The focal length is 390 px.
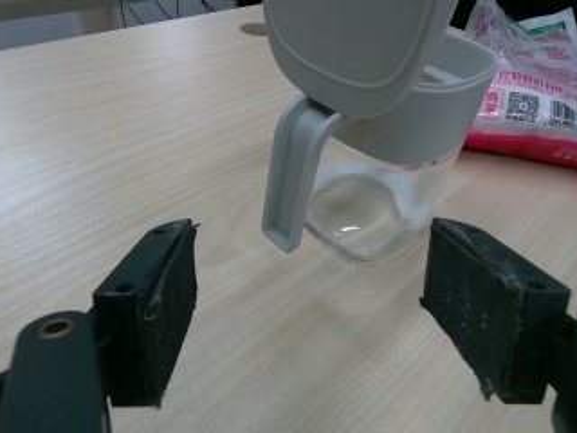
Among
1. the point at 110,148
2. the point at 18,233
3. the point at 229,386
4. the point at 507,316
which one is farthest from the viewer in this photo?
the point at 110,148

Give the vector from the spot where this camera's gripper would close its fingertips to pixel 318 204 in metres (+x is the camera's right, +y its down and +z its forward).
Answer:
(0.012, -0.015, 0.152)

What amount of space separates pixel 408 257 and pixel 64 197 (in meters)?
0.305

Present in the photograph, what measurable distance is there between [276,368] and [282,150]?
10.4 centimetres

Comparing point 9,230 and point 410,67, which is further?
point 9,230

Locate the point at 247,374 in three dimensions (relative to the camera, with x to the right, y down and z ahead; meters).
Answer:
(-0.020, 0.077, 0.190)

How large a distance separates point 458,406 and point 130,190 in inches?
11.35

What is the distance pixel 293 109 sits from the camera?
168mm

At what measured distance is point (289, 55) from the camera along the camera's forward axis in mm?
164

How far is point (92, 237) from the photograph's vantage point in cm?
29.8

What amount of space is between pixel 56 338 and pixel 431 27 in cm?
12.8

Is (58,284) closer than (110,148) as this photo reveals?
Yes

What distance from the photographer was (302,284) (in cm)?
22.3

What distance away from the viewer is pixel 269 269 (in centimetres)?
23.5

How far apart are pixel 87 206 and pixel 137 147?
0.288 feet

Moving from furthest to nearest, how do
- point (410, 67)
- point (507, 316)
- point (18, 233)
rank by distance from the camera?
point (18, 233) > point (410, 67) > point (507, 316)

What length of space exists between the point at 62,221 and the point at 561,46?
0.458 metres

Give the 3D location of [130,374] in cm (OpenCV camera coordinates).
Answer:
(-2.9, 2.9, 7.1)

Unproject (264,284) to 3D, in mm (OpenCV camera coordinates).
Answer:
(-14, 39, 229)

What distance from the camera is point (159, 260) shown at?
0.260 feet

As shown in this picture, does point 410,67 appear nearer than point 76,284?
Yes

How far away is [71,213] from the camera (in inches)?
12.98

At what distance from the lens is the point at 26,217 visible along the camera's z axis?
342mm

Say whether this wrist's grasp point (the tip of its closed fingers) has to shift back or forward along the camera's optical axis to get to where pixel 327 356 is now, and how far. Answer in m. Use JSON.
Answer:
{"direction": "forward", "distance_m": 0.074}

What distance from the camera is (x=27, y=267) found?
0.288 metres

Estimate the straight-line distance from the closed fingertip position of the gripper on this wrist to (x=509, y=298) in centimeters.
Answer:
5.5

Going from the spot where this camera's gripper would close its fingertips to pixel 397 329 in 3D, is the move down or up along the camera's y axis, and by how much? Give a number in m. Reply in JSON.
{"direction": "down", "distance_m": 0.047}
